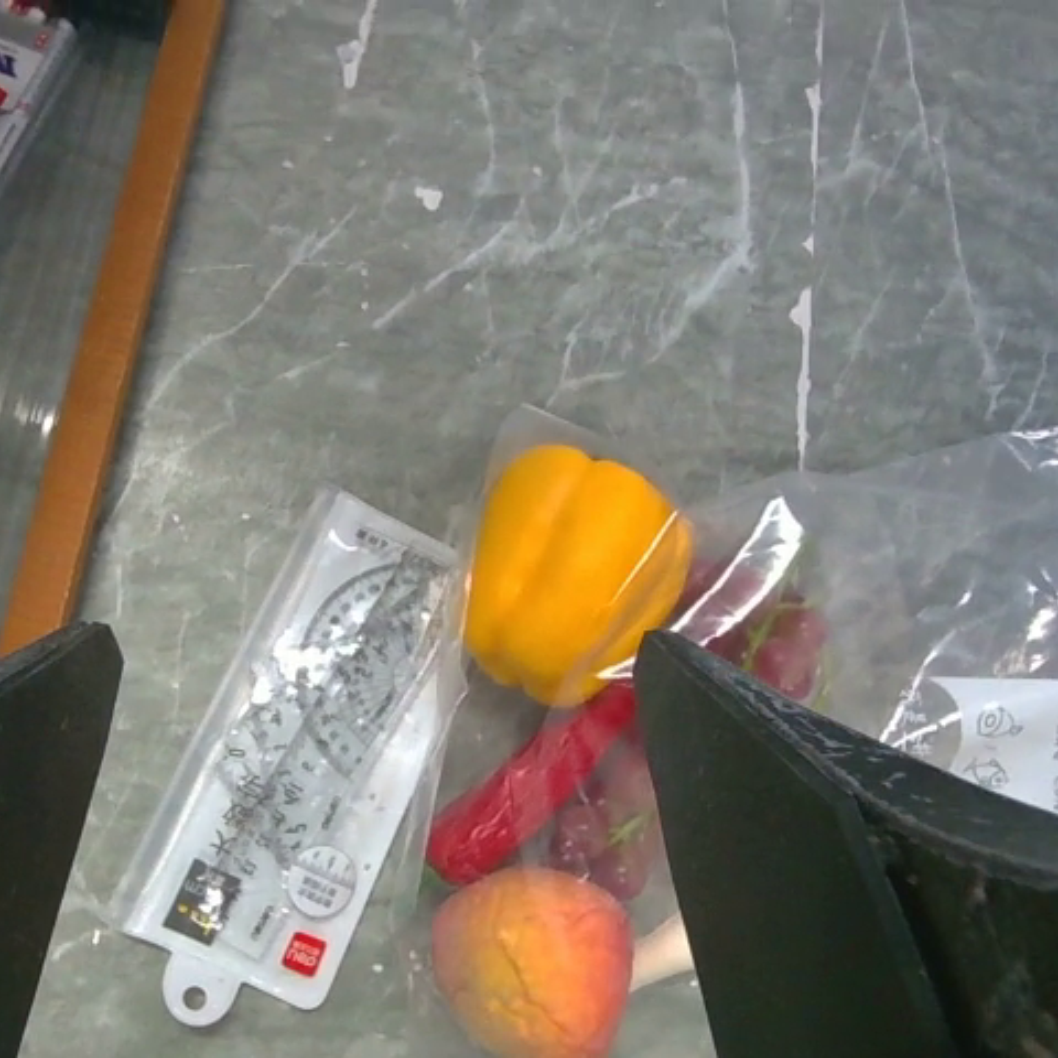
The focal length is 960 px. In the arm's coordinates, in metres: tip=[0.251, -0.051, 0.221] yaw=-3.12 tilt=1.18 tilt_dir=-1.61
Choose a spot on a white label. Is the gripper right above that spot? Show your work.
White label: pixel (1054, 732)
Spot straight below the gripper: (309, 745)
Offset right in the picture ≈ 0.214 m
Offset up in the picture ≈ -0.002 m
Picture right, in the arm's axes = (cos(yaw), sin(yaw)) = (cos(-3.12), sin(-3.12)) = (-1.000, -0.022)
Picture up, in the arm's axes = (-sin(yaw), cos(yaw)) = (0.022, -1.000)
Move = offset right · picture right + offset up · picture up = 0.214 · (-1.000, -0.022) + (-0.002) · (0.022, -1.000) = (-0.214, -0.003) m
New position = tip + move = (0.251, -0.051) + (-0.214, -0.003) = (0.037, -0.054) m
Length of the move = √((-0.214)² + (-0.003)²) = 0.214 m
Lined up (within 0.02 m)? 0.214 ≥ 0.02, so no
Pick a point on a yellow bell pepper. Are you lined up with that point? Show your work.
Yellow bell pepper: pixel (587, 538)
Spot straight below the gripper: (309, 745)
Offset right in the picture ≈ 0.085 m
Offset up in the picture ≈ 0.062 m
Picture right, in the arm's axes = (cos(yaw), sin(yaw)) = (cos(-3.12), sin(-3.12)) = (-1.000, -0.022)
Picture up, in the arm's axes = (-sin(yaw), cos(yaw)) = (0.022, -1.000)
Move = offset right · picture right + offset up · picture up = 0.085 · (-1.000, -0.022) + 0.062 · (0.022, -1.000) = (-0.084, -0.064) m
New position = tip + move = (0.251, -0.051) + (-0.084, -0.064) = (0.167, -0.115) m
Length of the move = √((-0.084)² + (-0.064)²) = 0.106 m
Lined up (within 0.02 m)? 0.106 ≥ 0.02, so no
